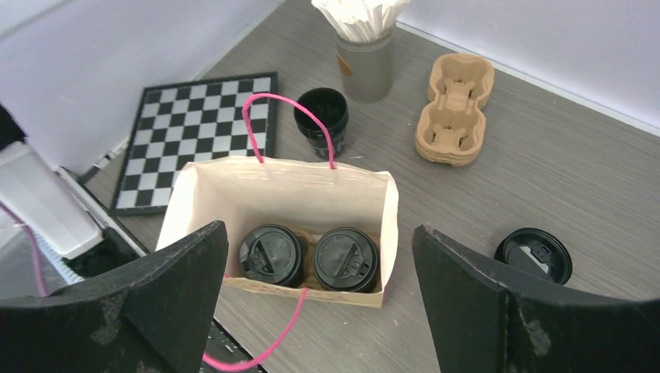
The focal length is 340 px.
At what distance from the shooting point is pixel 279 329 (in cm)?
52.9

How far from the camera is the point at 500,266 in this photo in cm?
9.5

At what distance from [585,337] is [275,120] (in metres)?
0.674

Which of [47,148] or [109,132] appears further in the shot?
[109,132]

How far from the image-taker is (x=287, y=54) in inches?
30.45

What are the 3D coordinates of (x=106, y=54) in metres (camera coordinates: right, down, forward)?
(-0.441, -0.274, 0.668)

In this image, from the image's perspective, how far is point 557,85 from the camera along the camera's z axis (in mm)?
663

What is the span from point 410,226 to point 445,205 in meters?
0.071

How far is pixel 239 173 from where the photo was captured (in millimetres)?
366

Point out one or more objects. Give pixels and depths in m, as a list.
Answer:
- cream paper bag [288, 186]: 0.388 m
- loose black lid [534, 255]: 0.491 m

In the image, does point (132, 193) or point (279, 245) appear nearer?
point (279, 245)

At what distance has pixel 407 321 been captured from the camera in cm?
50.9

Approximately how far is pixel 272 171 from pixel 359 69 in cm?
34.1

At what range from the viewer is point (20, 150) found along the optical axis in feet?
1.118

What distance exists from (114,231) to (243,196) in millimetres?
382

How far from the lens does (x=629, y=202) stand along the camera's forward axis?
1.765 ft

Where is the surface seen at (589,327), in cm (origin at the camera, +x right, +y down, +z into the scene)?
(4.0, 2.1, 5.1)

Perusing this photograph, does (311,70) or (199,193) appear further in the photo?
(311,70)
